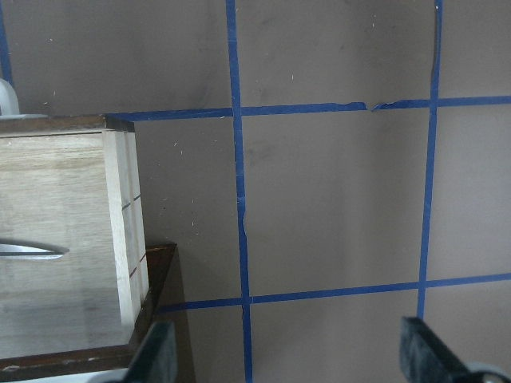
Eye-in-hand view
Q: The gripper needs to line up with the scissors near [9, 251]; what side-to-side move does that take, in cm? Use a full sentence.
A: The TCP must translate sideways to align with the scissors near [9, 251], by 22.3 cm to the left.
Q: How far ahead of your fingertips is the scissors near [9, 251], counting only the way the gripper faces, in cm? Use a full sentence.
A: For the fingertips to be even with the scissors near [9, 251], the arm must advance 15.1 cm.
